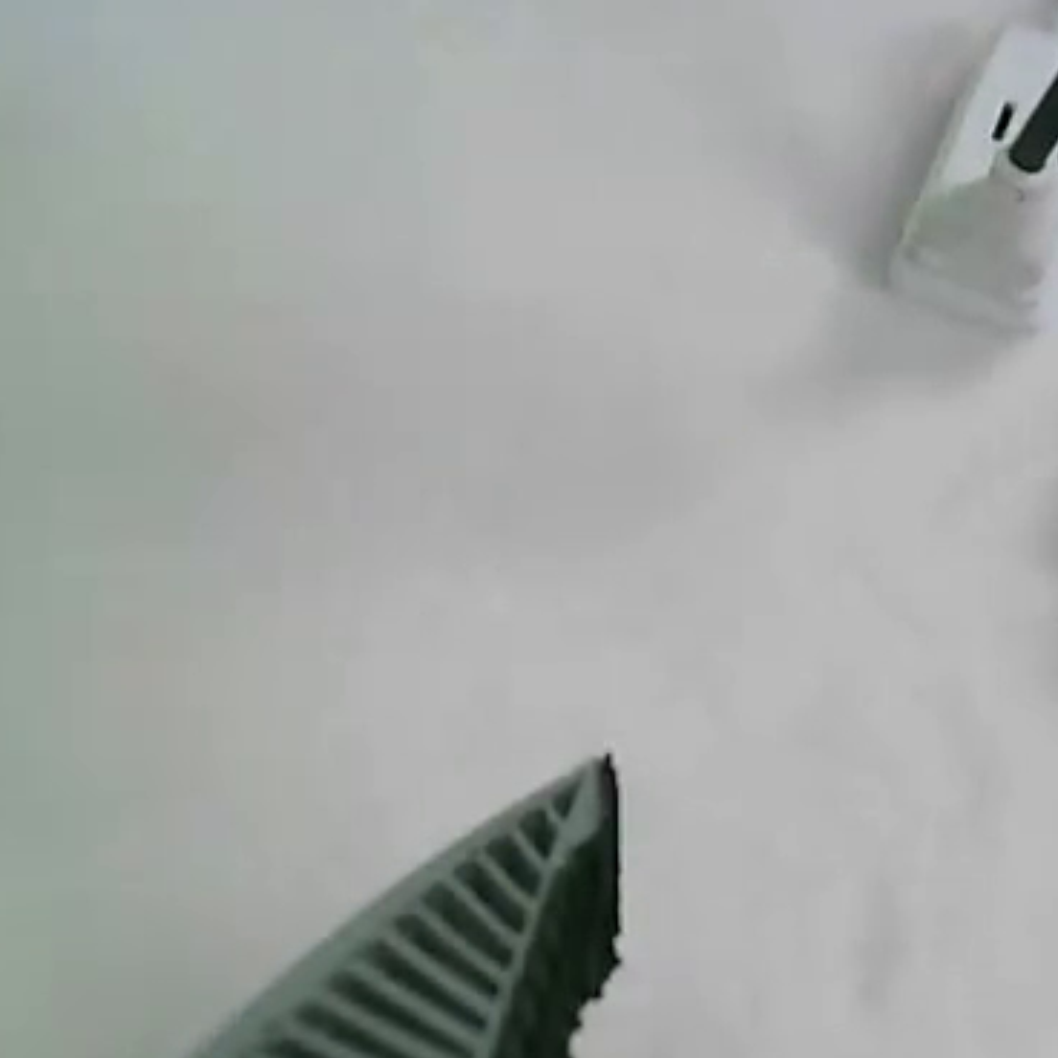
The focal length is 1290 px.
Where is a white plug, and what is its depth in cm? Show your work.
Pixel: (978, 237)
Edge pixels: (959, 313), (1029, 26)
Size in pixels = √((1029 - 959)² + (313 - 26)²) = 295 px
True size ≈ 5.0 cm
Distance from the camera = focal length × true size / size in pixels = 1290 × 5.0 / 295 = 21.9 cm
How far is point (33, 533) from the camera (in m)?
0.271
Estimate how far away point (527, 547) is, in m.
0.258
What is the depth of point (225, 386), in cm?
26.3
